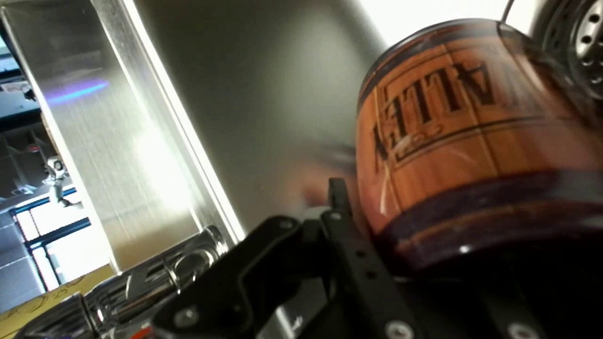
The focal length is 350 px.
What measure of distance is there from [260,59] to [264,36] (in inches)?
0.62

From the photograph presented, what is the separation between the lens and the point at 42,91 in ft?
0.853

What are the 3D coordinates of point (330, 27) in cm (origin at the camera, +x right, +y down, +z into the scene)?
(1.7, -9.0, 21.7)

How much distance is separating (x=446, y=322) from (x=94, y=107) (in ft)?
0.946

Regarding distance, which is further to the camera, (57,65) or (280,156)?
(57,65)

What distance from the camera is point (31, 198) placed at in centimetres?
278.8

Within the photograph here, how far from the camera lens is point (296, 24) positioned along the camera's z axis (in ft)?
0.681

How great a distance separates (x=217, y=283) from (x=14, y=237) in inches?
139.30

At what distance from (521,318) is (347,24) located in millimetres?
194

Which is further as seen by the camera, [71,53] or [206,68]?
[71,53]

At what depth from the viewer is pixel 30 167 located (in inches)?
110.47

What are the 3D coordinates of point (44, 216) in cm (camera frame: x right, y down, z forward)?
(-209.9, 37.8, 279.3)

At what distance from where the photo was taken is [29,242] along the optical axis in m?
2.743

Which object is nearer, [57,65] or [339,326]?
[339,326]

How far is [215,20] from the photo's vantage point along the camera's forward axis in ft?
0.617

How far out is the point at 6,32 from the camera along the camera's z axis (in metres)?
0.268

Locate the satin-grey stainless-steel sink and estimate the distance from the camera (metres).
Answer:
(264,84), 0.189 metres

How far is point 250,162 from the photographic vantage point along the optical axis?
0.172 m
